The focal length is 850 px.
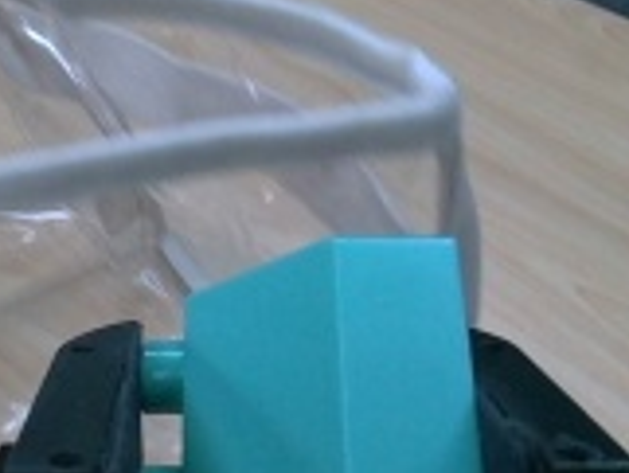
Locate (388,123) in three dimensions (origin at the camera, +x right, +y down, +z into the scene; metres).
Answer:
(0.012, -0.018, 0.144)

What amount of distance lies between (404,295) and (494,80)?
0.403 metres

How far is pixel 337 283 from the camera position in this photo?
90 mm

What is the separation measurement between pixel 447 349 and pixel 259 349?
2.0 cm

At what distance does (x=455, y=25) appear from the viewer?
20.06 inches

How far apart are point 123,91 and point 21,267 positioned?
0.203m

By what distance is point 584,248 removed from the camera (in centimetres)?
39.6

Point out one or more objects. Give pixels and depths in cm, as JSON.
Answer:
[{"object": "teal block", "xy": [334, 400], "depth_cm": 8.5}]

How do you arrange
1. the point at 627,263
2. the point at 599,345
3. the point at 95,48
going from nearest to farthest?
the point at 95,48, the point at 599,345, the point at 627,263

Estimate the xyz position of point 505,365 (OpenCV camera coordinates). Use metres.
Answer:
(0.020, 0.014, 0.093)

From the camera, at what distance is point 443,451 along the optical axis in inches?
3.32

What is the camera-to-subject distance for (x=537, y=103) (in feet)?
1.518

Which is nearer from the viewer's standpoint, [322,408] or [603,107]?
[322,408]

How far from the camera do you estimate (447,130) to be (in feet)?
0.484

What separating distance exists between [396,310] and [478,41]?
0.431 metres

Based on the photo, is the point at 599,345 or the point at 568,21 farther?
the point at 568,21

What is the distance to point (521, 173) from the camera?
0.428m

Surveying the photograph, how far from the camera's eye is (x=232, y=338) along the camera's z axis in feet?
0.313
